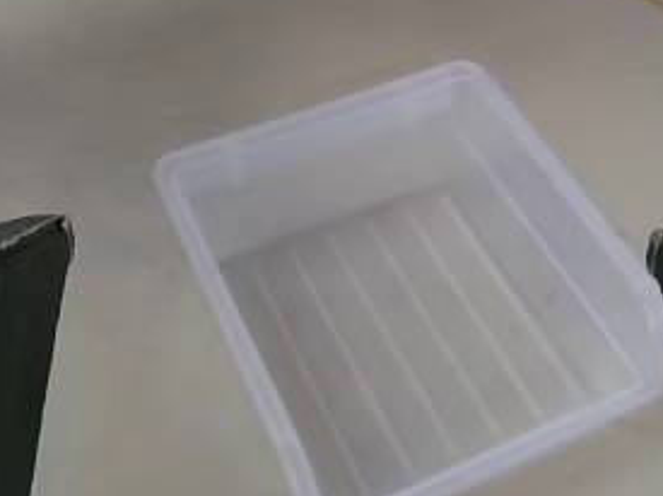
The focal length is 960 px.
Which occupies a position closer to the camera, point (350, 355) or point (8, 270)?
point (8, 270)

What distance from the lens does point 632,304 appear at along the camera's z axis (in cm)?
26.0

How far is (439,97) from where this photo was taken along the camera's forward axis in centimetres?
28.1

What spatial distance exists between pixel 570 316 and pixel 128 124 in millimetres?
152

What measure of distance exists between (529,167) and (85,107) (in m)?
0.147

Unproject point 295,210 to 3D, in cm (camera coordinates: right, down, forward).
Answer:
(-1.1, -1.2, 28.7)

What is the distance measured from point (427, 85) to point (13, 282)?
20.6cm

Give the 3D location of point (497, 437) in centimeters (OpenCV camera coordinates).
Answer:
(4.3, 4.9, 25.6)

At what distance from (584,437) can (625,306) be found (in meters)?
0.036

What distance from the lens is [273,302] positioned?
10.90 inches

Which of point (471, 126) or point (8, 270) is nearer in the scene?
point (8, 270)

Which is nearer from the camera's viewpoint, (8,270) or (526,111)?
(8,270)

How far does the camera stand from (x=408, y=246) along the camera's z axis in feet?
0.956

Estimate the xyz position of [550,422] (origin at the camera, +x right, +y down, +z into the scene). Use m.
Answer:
(0.056, 0.044, 0.253)

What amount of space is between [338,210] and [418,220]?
0.081 feet

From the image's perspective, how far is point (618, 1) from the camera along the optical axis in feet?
1.169

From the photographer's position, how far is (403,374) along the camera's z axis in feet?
0.876

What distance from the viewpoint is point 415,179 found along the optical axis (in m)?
0.301

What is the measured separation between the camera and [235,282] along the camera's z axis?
0.919 feet

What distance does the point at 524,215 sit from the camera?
28.7cm

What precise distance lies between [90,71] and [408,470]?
174mm
